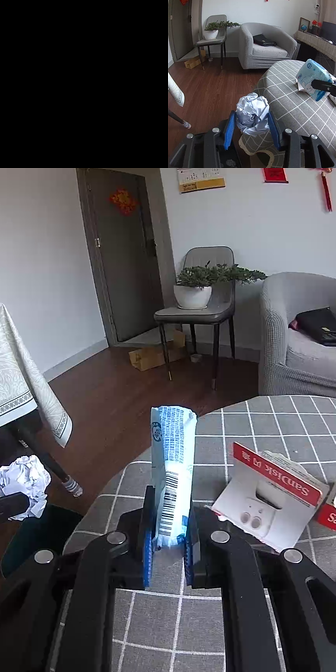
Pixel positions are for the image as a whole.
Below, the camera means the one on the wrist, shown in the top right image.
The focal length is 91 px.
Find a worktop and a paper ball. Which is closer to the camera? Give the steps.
Worktop: pixel (304, 110), depth ≈ 17.9 cm
Paper ball: pixel (253, 114), depth ≈ 10.6 cm
Depths: 10.6 < 17.9
Closer to the camera: paper ball
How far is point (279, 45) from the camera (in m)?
1.166
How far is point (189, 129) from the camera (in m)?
0.571
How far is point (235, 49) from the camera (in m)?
1.501
